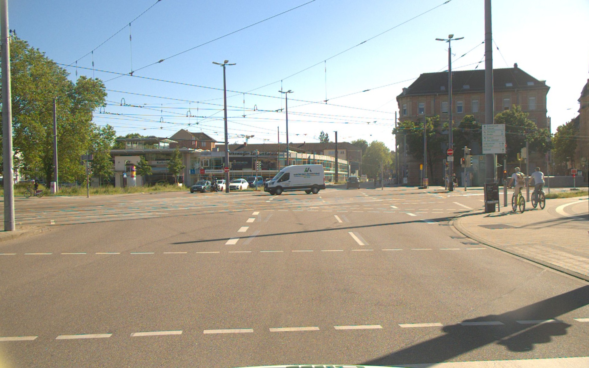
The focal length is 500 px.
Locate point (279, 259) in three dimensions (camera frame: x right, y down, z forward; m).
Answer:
(-0.40, 1.48, 9.80)

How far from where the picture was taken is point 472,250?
11.2 meters

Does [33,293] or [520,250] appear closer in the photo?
[33,293]

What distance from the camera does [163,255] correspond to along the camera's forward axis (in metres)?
10.3

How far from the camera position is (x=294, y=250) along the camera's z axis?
36.7 feet

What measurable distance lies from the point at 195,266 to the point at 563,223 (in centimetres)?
1217

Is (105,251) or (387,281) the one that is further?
(105,251)

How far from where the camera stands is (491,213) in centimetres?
2059

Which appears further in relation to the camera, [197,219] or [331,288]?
[197,219]

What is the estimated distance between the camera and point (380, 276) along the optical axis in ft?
26.5

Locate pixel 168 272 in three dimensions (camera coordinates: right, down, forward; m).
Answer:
(-2.20, 1.47, 8.35)

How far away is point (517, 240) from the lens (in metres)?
12.7

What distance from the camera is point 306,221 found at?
59.9ft

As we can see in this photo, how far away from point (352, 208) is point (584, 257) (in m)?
14.8

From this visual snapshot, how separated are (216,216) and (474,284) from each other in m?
14.0

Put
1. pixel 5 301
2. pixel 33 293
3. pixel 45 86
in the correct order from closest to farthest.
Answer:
pixel 5 301
pixel 33 293
pixel 45 86

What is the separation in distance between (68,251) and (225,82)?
45.8m

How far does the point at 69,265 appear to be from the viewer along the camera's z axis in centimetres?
893

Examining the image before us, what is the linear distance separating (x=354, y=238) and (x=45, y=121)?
61.9m

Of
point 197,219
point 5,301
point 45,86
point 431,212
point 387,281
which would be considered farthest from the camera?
point 45,86

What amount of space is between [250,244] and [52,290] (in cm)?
562

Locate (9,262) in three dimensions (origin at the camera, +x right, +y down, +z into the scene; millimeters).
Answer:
(-5380, 1444, 9207)

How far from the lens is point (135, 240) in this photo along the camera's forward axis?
12.7 m
